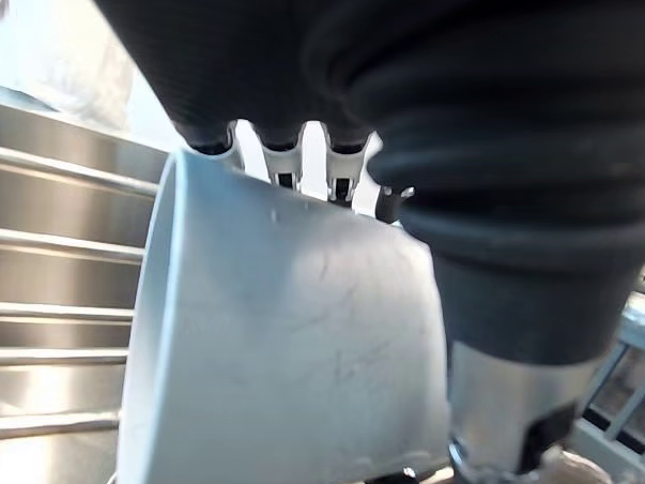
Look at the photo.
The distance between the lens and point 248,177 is 3.8 in.
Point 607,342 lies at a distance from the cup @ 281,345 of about 2.8 in.
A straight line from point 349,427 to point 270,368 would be 1.3 in long.
